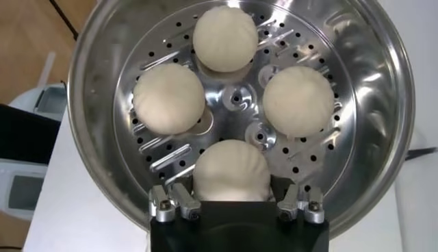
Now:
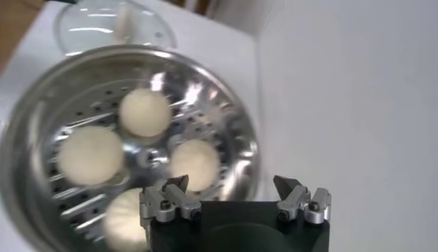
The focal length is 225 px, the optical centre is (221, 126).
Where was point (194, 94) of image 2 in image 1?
[285, 6]
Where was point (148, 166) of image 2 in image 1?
[235, 109]
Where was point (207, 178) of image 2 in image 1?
[314, 119]
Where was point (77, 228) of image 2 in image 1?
[167, 182]
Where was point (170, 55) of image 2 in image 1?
out of view
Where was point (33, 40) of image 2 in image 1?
out of view
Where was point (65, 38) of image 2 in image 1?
out of view
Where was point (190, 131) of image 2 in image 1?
[285, 58]
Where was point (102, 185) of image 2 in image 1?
[186, 135]
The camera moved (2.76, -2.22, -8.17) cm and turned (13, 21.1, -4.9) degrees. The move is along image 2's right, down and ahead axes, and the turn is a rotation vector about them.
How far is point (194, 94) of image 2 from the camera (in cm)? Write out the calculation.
Match in image 1: (285, 6)
Lens distortion: small
With the camera's turn undone = (285, 6) rotated by (-13, -21.1, 4.9) degrees = (205, 71)
Parallax in y = 71 - 94 = -23 px
Pixels from centre = 71 - 126 = -55 px
Depth = (focal length * move down - pixels from centre * move ahead) / parallax = (225 * (-2.22) - (-55) * (-8.17)) / (-23) = (-499.5 - 449.35) / (-23) = -948.85 / (-23) = 41.3 cm
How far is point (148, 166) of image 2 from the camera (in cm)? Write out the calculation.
Match in image 1: (235, 109)
Lens distortion: small
With the camera's turn undone = (235, 109) rotated by (-13, -21.1, 4.9) degrees = (149, 159)
Parallax in y = 159 - 166 = -7 px, too small to triangulate
Depth by eye ≈ 33.2 cm
